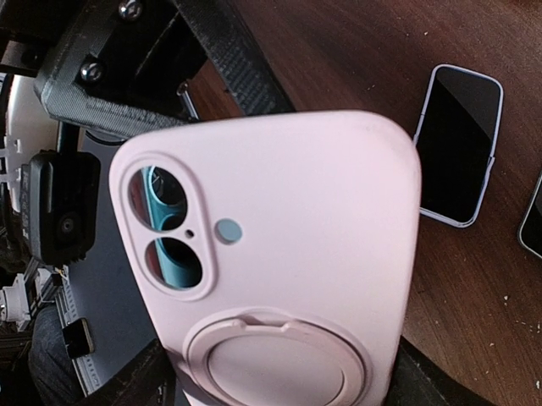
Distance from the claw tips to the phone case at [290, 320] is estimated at 0.034 metres.
